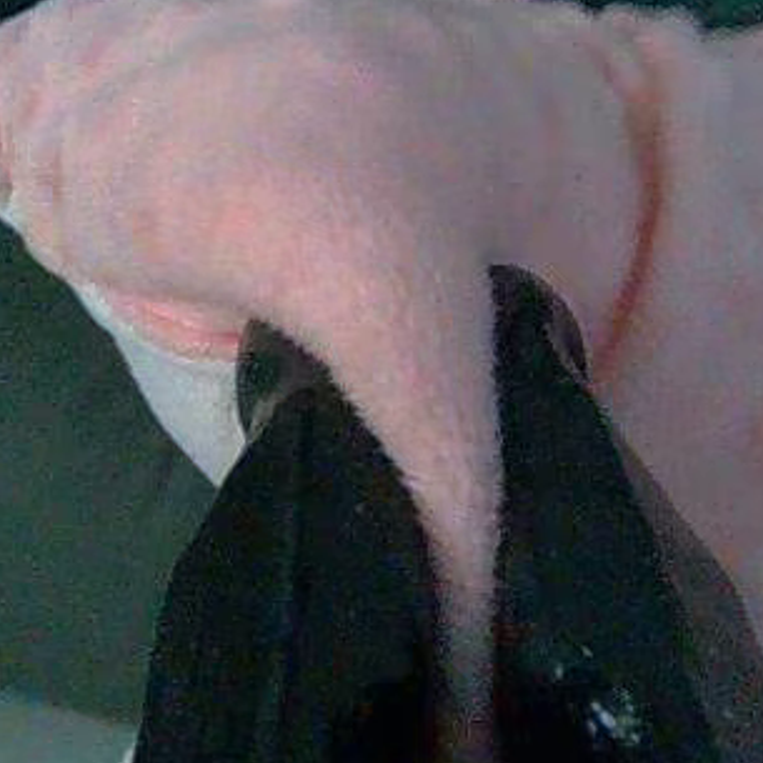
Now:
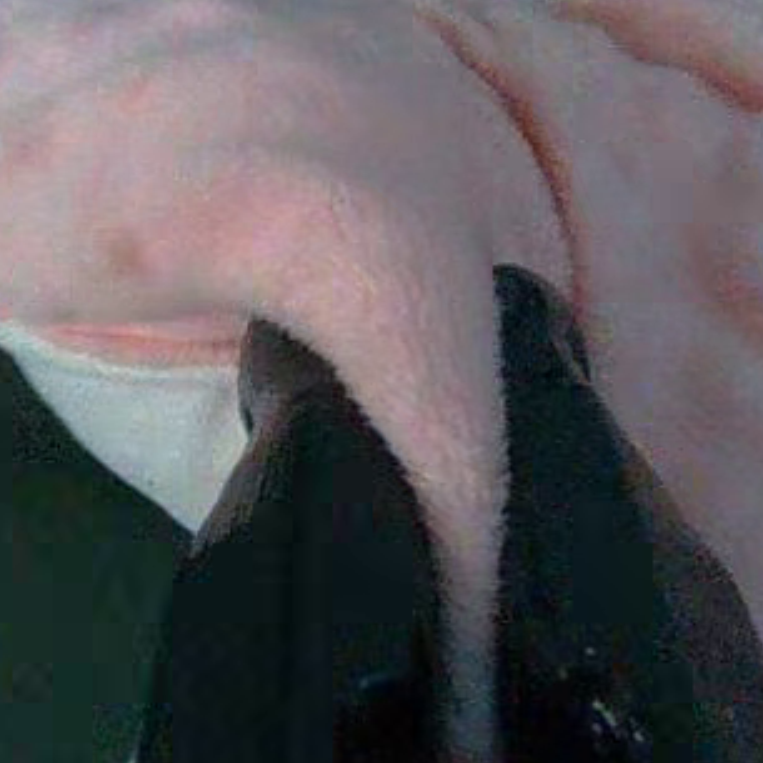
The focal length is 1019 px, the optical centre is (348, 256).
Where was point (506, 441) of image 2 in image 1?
on the gripper
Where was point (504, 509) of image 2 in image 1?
on the gripper
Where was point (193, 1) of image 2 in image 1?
moved
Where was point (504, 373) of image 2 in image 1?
on the gripper
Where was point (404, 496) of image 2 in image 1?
on the gripper
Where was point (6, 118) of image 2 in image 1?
moved
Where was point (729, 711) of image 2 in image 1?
on the gripper
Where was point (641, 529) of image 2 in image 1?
on the gripper
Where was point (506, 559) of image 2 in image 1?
on the gripper
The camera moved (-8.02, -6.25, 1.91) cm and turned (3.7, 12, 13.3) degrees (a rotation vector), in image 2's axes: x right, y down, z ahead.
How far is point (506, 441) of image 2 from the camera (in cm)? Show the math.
Same point in image 1: it moves with the camera, so can't triangulate
Estimated depth ≈ 6.7 cm
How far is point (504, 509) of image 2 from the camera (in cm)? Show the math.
Same point in image 1: it moves with the camera, so can't triangulate
Estimated depth ≈ 6.5 cm
